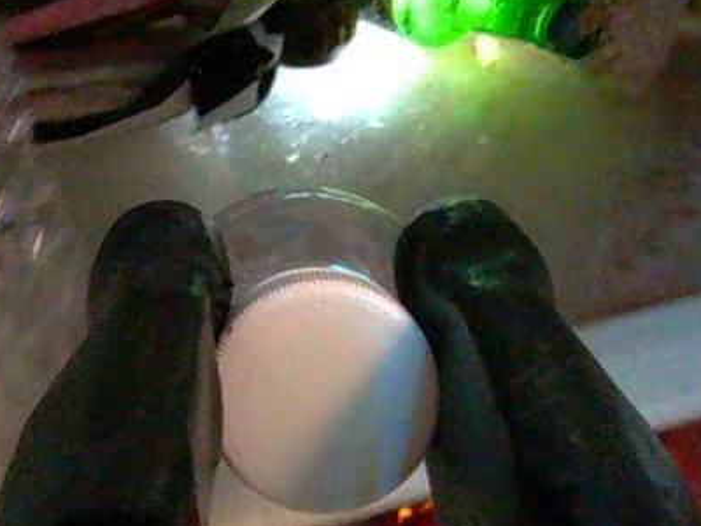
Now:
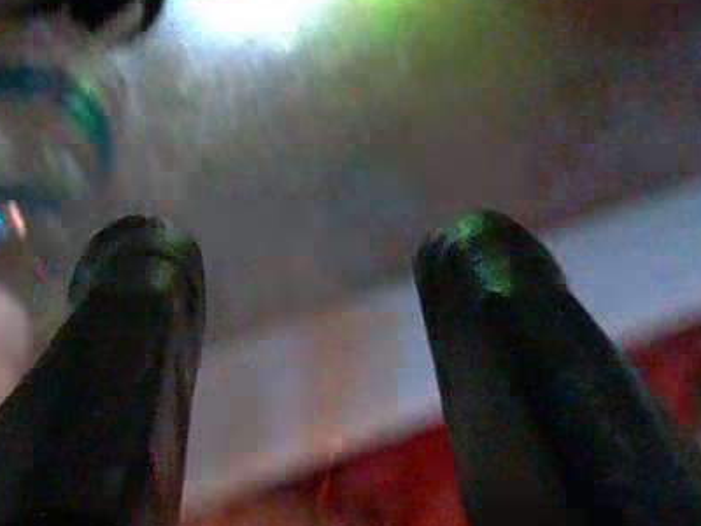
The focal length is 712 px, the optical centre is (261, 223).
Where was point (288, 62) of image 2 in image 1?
[384, 140]
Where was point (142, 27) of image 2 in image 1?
[256, 103]
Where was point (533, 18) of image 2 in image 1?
[616, 111]
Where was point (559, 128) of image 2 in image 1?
[642, 214]
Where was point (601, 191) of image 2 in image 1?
[683, 275]
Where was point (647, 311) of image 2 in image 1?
out of view
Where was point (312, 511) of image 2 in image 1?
out of view
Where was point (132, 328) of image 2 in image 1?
on the gripper
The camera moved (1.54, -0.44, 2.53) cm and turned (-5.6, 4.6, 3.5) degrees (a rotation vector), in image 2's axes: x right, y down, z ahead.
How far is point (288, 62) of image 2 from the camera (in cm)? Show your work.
In image 1: (384, 140)
Lens distortion: small
Without the rotation = (384, 140) rotated by (5.6, -4.6, -3.5) degrees = (320, 64)
Disparity in x = 320 − 288 = 32 px
Pixels from centre = 320 − 261 = 59 px
Depth = (focal length × move right − pixels from centre × move ahead) ÷ disparity = (712 × 1.54 − 59 × 2.53) ÷ 32 = (1096.48 − 149.27) ÷ 32 = 947.21 ÷ 32 = 29.6 cm
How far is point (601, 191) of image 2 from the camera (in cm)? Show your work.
In image 1: (683, 275)
Lens distortion: small
Without the rotation = (683, 275) rotated by (5.6, -4.6, -3.5) degrees = (609, 182)
Disparity in y = 182 − 191 = -9 px, too small to triangulate
Depth ≈ 21.1 cm
